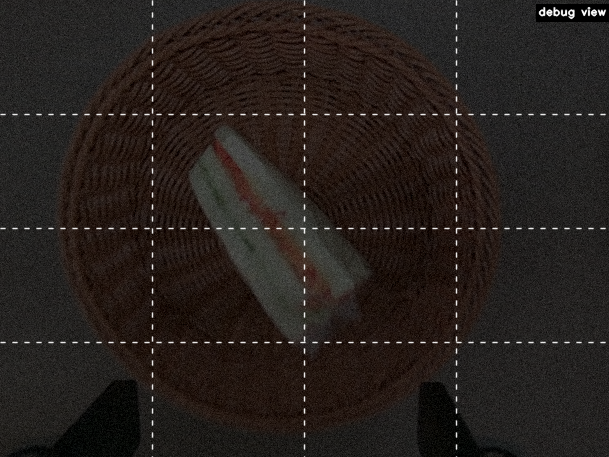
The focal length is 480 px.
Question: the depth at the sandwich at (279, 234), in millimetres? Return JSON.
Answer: {"result_mm": 270}

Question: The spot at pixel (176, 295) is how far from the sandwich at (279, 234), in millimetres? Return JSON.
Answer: {"result_mm": 141}

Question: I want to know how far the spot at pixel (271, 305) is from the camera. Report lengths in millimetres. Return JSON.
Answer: {"result_mm": 257}

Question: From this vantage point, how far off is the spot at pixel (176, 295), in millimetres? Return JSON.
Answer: {"result_mm": 370}

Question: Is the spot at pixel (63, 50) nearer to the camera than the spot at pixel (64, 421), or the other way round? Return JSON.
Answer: {"result": "spot at pixel (63, 50)"}

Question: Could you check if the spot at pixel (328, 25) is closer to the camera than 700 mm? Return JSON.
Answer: {"result": true}

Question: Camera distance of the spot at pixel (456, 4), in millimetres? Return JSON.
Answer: {"result_mm": 330}

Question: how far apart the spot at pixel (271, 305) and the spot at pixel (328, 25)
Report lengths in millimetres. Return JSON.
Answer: {"result_mm": 165}

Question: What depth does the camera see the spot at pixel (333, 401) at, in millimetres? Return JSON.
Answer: {"result_mm": 354}

